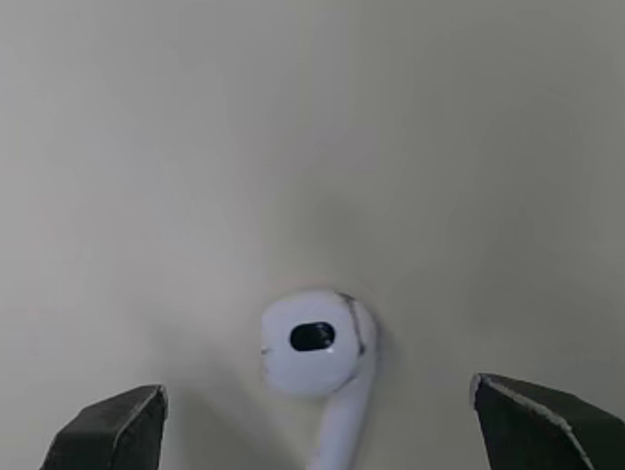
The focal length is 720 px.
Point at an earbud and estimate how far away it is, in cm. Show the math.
Position in the image: (320, 335)
Endpoints: (278, 390), (371, 390)
Apparent span = 371 − 278 = 93 px
Physical span ≈ 1.4 cm
Distance from the camera = focal length × physical span / apparent span = 720 × 1.4 / 93 = 10.8 cm
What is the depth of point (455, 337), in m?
0.11
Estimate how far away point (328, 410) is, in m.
0.11
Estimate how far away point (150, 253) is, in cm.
10.9
